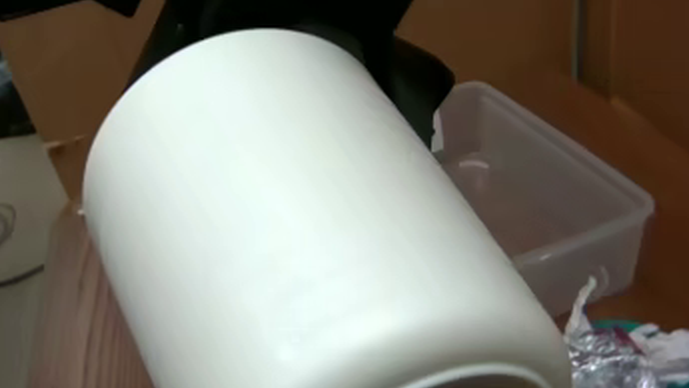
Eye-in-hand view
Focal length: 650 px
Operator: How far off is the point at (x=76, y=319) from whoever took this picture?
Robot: About 73.9 cm
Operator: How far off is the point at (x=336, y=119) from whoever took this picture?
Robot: About 11.8 cm
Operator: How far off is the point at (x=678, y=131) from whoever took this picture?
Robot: About 84.7 cm
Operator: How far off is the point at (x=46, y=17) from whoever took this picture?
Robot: About 80.5 cm
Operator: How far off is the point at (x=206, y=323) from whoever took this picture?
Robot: About 9.4 cm
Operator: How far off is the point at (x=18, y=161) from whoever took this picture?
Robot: About 311.9 cm
